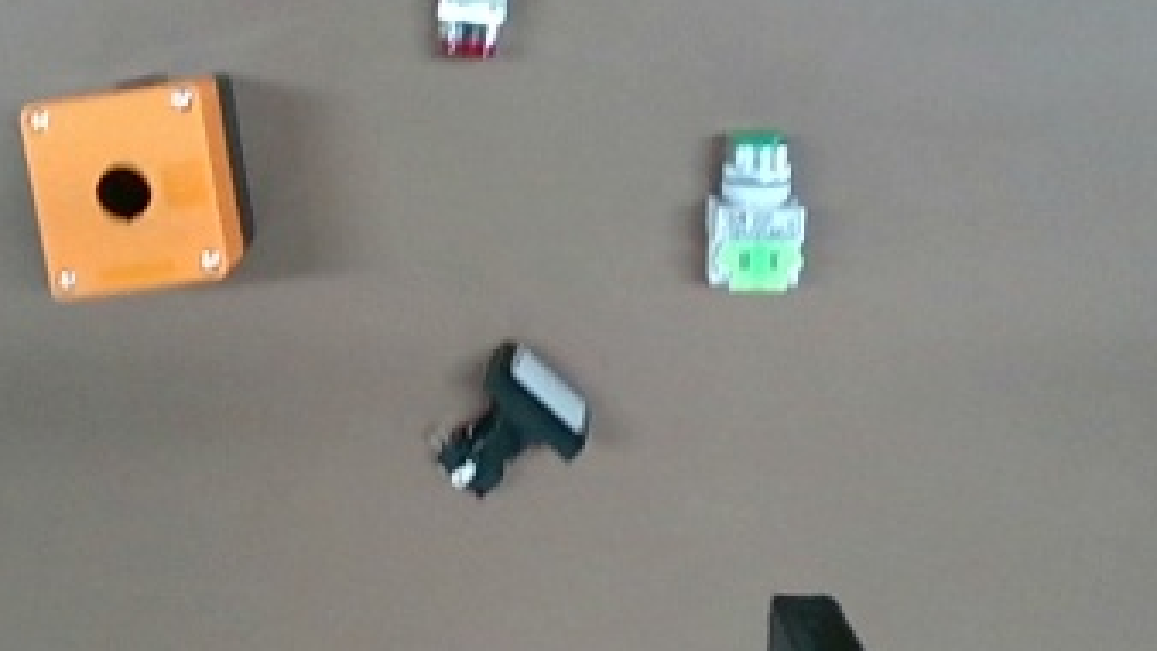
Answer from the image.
* **the orange box width across:** 8.0 cm
